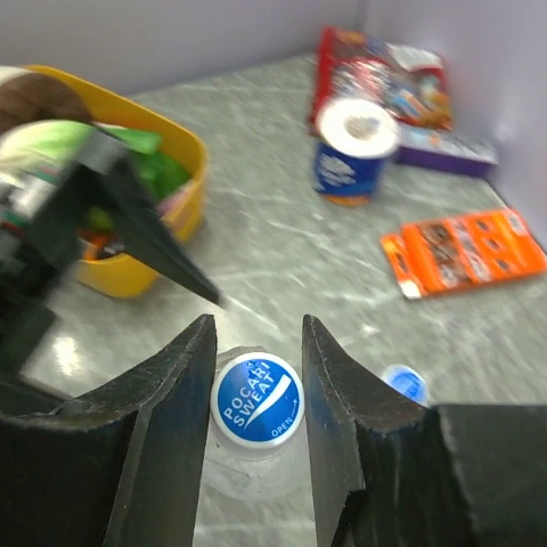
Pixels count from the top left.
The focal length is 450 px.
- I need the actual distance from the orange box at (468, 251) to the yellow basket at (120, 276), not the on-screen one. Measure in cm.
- Best guess: 44.1 centimeters.
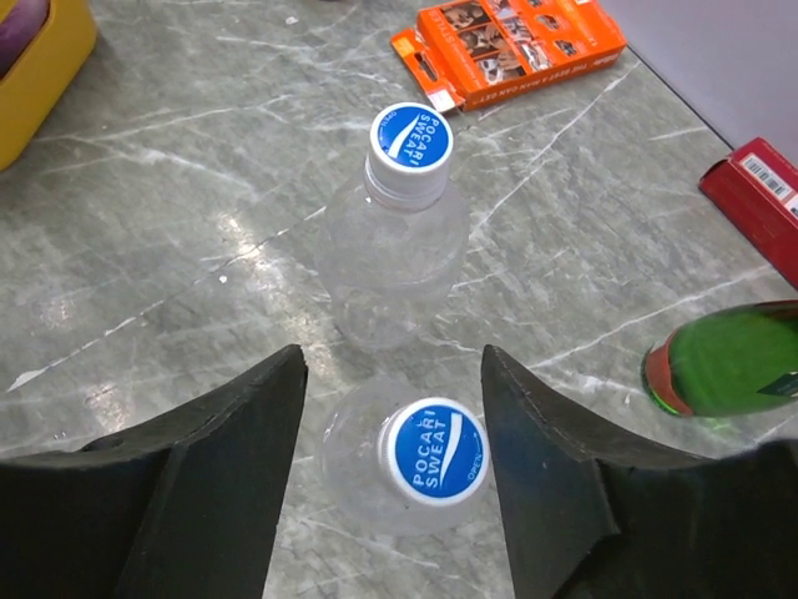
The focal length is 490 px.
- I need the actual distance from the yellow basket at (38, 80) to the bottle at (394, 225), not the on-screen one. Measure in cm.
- Best guess: 33.4 centimeters.
